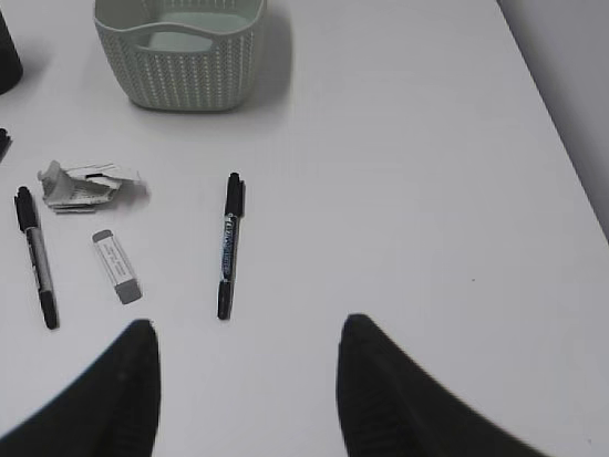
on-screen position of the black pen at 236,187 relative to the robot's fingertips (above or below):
Above
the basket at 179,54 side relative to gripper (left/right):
Left
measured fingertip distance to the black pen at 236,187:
13 inches
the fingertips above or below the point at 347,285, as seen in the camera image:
Below
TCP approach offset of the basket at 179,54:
15 inches
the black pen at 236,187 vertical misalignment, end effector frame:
3 inches down
